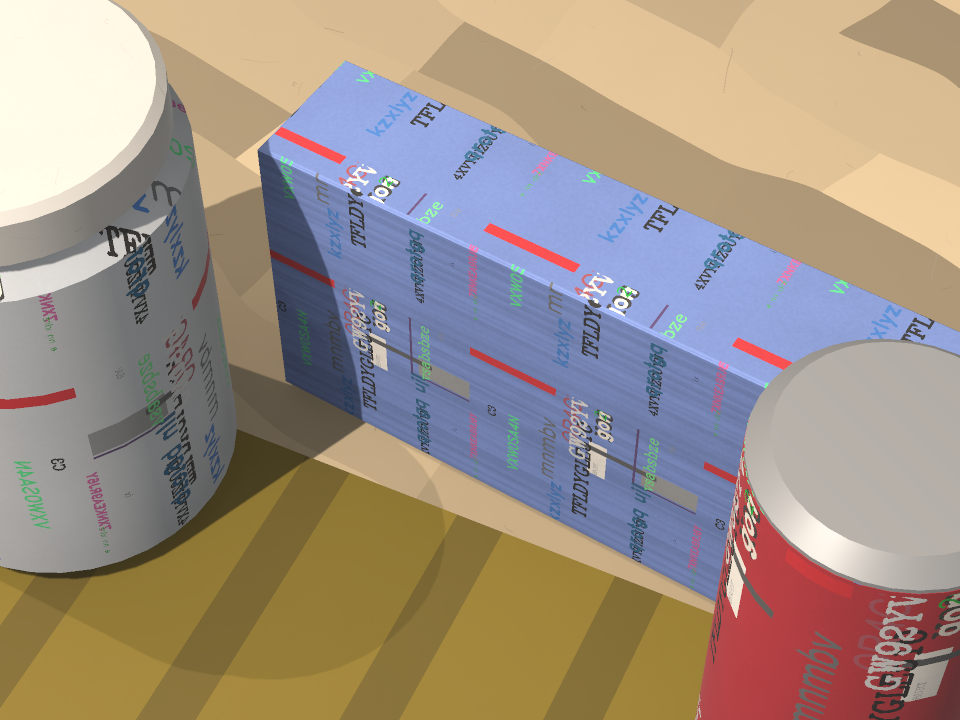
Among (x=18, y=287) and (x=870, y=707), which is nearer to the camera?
(x=870, y=707)

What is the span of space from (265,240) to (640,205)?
0.146m

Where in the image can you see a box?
(538, 316)

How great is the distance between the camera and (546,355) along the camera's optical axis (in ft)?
1.446

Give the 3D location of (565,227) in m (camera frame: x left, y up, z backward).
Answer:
(-0.019, 0.029, -0.432)

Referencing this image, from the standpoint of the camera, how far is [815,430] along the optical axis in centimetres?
33.7

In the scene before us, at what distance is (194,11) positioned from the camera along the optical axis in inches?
23.88

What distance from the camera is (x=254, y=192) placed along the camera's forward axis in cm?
55.9

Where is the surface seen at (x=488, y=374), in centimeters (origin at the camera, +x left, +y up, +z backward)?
(-0.2, -0.3, -45.9)

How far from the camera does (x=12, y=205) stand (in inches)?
15.12

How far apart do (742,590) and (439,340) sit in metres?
0.129

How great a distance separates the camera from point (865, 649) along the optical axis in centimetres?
33.8

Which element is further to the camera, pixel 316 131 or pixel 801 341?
pixel 316 131

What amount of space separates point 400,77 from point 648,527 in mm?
185

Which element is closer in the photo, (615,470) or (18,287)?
(18,287)

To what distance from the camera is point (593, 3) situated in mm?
609

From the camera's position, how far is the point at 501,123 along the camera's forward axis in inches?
22.68

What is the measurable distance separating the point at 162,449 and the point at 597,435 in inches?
3.91
